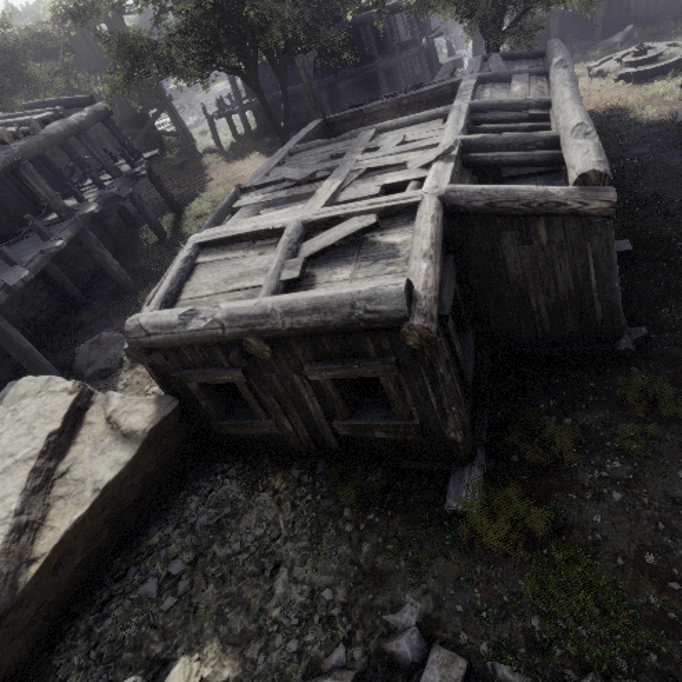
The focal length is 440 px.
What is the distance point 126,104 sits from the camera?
94.7 ft

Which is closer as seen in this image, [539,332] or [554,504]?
[554,504]

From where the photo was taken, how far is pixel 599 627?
4.67 metres

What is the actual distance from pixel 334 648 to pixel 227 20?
19016 millimetres

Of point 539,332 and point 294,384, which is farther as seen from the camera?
point 539,332

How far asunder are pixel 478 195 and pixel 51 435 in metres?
7.21

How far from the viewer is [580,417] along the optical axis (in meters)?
6.52

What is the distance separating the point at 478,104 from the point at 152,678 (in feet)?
36.7

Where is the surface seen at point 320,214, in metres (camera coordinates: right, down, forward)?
(-0.30, -2.06, 7.05)

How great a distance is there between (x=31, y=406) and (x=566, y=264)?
345 inches

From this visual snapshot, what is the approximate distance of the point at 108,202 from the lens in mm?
15972

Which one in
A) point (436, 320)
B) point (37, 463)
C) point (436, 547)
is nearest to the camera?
point (436, 320)

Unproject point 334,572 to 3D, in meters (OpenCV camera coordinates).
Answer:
(-0.05, 3.02, 6.09)

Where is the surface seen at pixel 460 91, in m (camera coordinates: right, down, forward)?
(2.89, -6.01, 10.01)

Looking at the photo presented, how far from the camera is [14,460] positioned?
6.81m

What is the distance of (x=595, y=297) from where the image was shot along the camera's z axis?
6565mm

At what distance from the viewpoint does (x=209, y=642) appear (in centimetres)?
596

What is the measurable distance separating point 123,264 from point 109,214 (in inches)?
97.9

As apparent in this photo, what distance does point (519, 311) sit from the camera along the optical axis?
7135 mm

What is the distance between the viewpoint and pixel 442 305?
18.8ft

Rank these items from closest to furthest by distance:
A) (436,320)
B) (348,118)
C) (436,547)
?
(436,320) < (436,547) < (348,118)

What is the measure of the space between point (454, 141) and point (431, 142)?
1.11 meters

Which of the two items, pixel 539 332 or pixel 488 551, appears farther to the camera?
pixel 539 332
